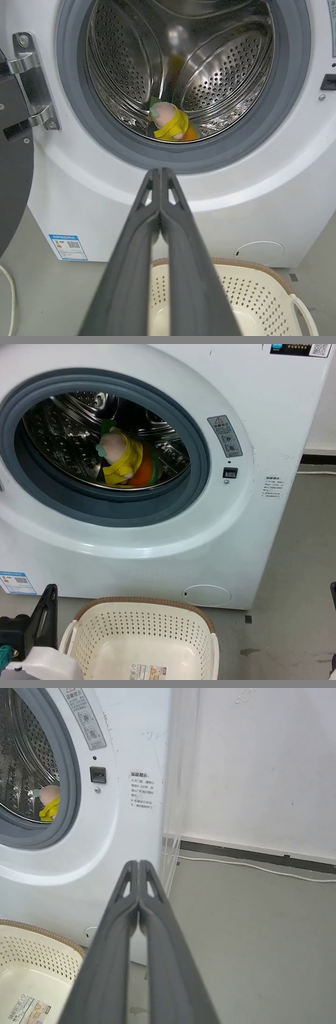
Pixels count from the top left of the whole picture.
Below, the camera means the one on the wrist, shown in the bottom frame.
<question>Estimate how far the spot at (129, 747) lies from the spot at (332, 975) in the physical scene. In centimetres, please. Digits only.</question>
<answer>72.7</answer>
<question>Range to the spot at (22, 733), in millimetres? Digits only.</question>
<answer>524</answer>
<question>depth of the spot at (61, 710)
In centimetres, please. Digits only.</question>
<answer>26.4</answer>
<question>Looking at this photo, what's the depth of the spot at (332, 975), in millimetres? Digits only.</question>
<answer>627</answer>
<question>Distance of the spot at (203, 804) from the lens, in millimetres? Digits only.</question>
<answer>861</answer>
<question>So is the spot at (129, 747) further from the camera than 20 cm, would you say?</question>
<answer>Yes</answer>
